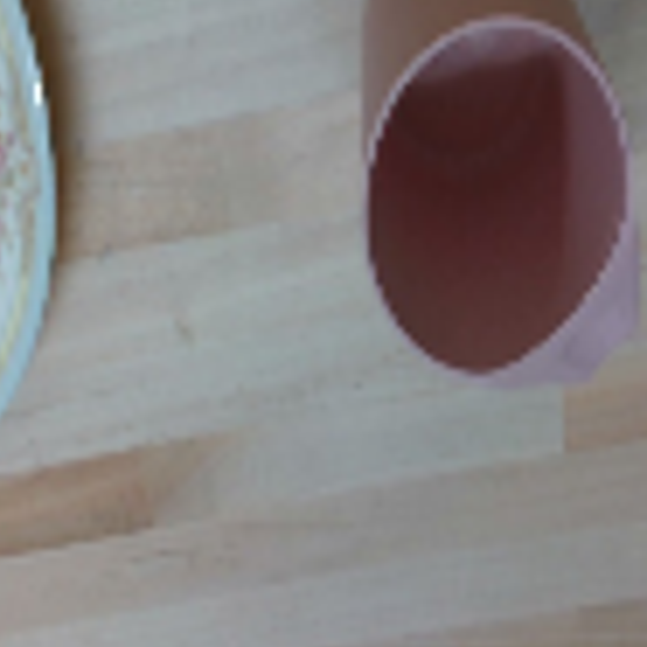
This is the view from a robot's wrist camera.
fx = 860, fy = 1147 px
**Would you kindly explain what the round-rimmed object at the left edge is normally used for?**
It looks like a plate, which is normally used for serving food.

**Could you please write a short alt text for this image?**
Pink cup-like object and patterned plate edge on wood

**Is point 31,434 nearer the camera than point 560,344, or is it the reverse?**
point 560,344

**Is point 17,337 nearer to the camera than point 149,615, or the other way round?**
point 17,337

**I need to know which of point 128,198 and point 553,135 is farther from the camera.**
point 128,198

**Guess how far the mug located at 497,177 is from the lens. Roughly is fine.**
about 0.32 metres

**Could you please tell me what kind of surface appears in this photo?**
A light wooden surface

